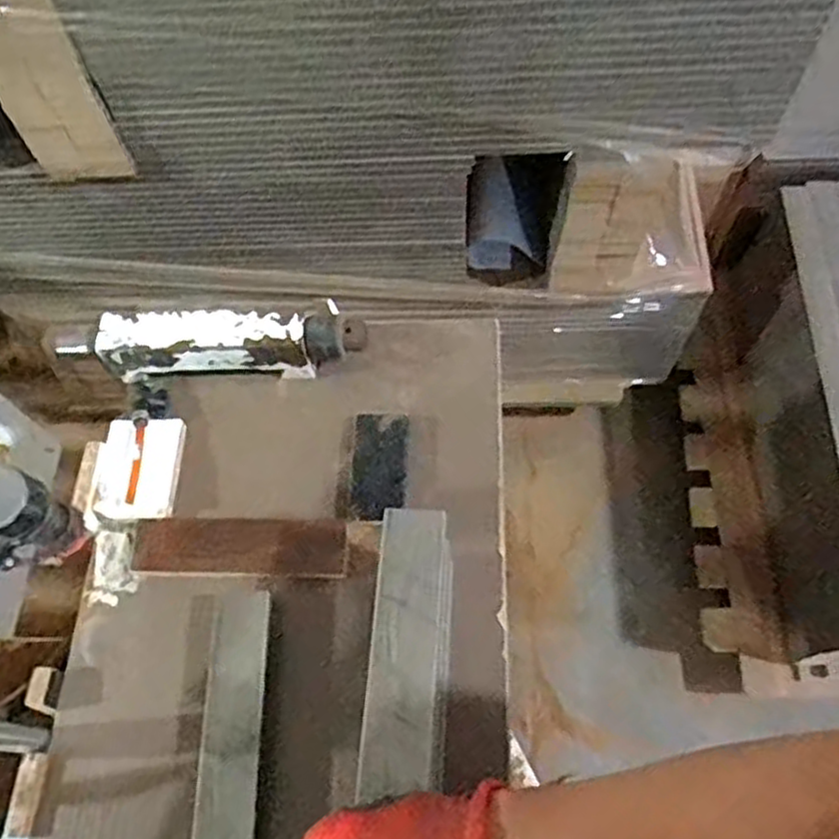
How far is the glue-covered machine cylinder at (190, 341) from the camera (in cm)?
74.7
